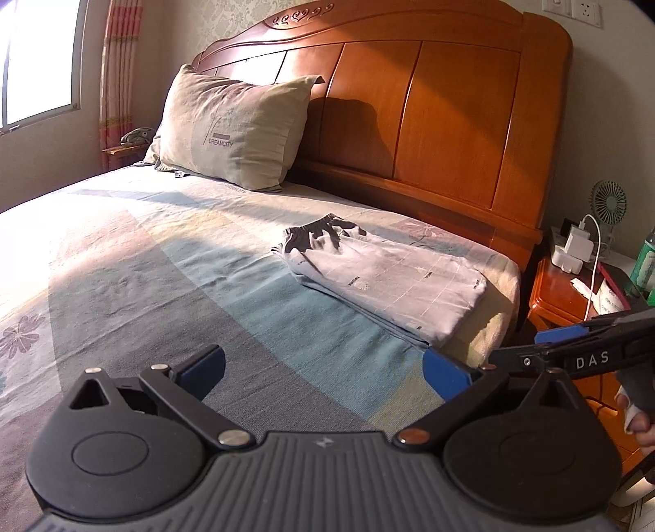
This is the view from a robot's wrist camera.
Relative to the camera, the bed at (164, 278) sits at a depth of 17.1 in.
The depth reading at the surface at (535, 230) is 20.0 in.
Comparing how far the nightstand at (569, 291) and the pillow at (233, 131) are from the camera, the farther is the pillow.
